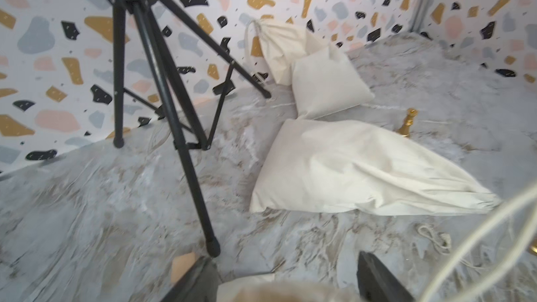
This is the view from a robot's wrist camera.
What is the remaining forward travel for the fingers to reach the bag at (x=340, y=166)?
18.6 cm
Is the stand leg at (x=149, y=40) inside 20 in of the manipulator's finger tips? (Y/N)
Y
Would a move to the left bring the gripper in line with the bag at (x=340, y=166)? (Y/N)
N
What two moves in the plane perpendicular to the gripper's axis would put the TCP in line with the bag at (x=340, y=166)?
right: 7.1 cm and down: 7.6 cm
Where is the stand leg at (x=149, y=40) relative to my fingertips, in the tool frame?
left: 14.4 cm, up: 7.0 cm and forward: 18.9 cm
